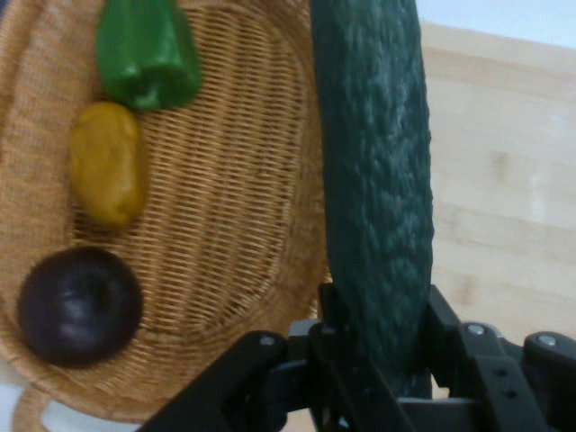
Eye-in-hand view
Judging from the image, the yellow fruit @ <109, 161> is about 0.090 meters long.
In the real scene, the basket @ <233, 206> and the yellow fruit @ <109, 161> are separated by 0.097 meters, point to point.
